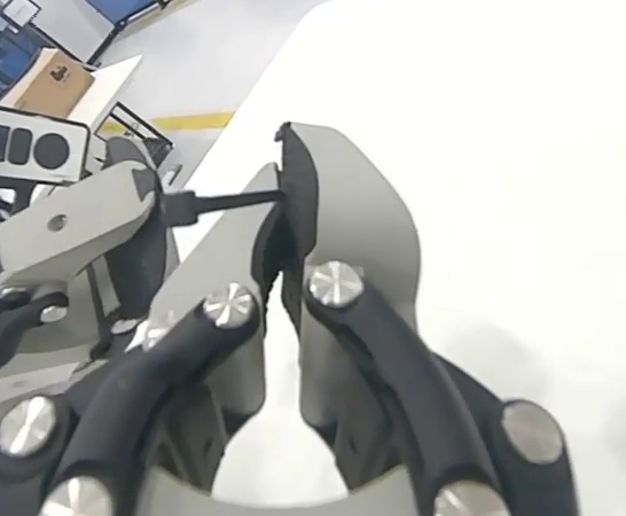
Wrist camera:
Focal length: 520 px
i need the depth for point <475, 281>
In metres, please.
0.306 m from the camera.
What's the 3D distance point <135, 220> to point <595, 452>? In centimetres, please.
Looks like 21.1 cm.
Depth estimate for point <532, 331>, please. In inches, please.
Point <532, 331> sits about 10.7 in away.
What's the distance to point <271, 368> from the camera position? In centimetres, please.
Depth: 39.4 cm.
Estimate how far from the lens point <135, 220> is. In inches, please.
5.9 in.
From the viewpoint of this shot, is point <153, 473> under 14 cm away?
yep
